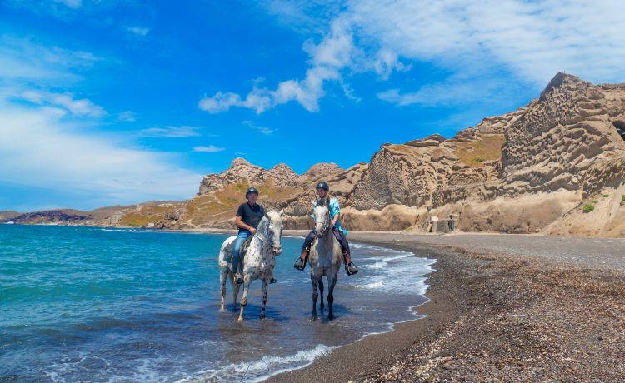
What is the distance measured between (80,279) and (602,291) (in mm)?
19093

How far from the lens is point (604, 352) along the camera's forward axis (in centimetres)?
503

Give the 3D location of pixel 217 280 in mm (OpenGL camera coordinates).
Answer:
(-4524, -4245, -18484)

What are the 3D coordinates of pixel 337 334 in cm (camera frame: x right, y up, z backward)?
(56, -315, -853)

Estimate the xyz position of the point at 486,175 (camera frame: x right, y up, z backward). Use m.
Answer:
(26.64, 2.49, -59.25)

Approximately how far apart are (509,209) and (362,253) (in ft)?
55.4

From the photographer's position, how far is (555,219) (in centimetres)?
3353

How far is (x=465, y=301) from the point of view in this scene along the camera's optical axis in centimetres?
1071

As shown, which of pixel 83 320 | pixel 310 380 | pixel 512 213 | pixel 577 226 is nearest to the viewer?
pixel 310 380

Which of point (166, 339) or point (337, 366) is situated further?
point (166, 339)

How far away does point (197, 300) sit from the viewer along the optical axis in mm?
13031

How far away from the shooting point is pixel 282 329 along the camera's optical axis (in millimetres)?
9086

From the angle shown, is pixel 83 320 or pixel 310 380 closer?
pixel 310 380

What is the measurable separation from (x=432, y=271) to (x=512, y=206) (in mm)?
24430

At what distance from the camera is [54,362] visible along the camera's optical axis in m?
6.71

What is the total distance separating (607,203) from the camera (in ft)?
90.5

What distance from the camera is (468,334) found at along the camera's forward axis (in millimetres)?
6773

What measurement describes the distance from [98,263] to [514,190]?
38190mm

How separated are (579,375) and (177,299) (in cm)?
1193

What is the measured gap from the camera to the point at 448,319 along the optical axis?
884cm

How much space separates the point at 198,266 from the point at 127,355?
60.4 ft

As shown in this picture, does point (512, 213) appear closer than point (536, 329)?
No

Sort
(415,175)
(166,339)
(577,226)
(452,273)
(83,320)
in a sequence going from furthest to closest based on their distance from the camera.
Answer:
(415,175), (577,226), (452,273), (83,320), (166,339)
